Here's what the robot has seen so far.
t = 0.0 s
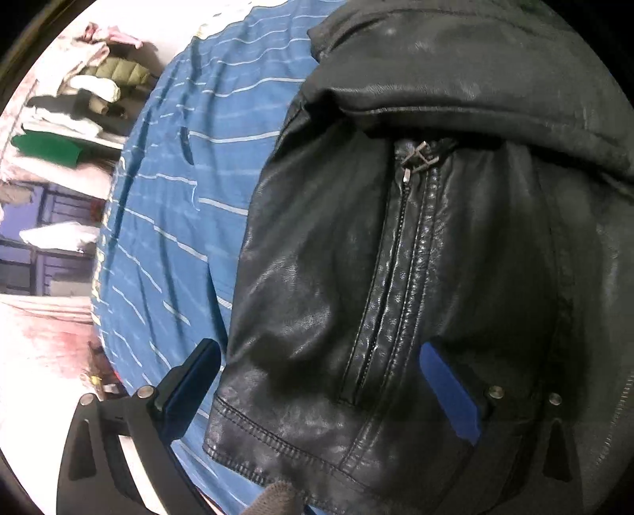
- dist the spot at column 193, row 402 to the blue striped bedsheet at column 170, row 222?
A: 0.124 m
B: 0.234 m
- B
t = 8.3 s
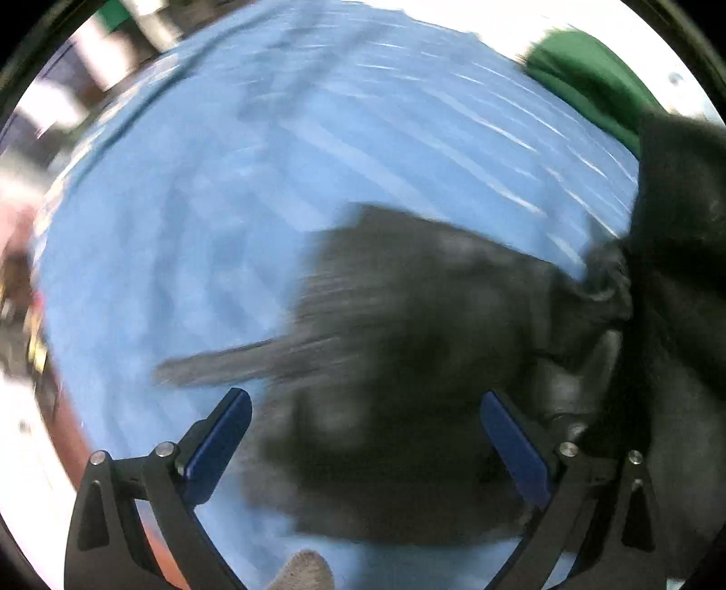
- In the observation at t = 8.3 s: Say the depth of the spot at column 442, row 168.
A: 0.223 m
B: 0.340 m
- A
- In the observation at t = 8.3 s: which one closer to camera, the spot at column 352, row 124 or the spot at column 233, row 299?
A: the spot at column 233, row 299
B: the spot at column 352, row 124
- A
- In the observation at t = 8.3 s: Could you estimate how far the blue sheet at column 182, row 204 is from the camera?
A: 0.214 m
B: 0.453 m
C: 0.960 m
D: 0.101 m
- A
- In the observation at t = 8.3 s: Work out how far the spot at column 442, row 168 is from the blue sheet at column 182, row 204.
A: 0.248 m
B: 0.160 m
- A
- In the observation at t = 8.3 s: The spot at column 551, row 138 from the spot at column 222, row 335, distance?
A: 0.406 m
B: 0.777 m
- A
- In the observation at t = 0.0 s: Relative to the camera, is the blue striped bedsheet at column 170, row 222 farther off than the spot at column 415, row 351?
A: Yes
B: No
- A
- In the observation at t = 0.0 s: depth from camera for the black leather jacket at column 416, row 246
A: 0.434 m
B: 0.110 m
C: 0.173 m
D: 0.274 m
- B
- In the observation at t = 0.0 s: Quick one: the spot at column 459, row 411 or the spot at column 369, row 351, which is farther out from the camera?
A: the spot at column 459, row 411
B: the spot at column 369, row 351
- B
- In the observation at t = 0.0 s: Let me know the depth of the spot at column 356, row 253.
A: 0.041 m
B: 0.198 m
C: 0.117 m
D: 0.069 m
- C
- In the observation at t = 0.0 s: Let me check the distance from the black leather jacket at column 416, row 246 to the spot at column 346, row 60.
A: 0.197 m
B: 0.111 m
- B
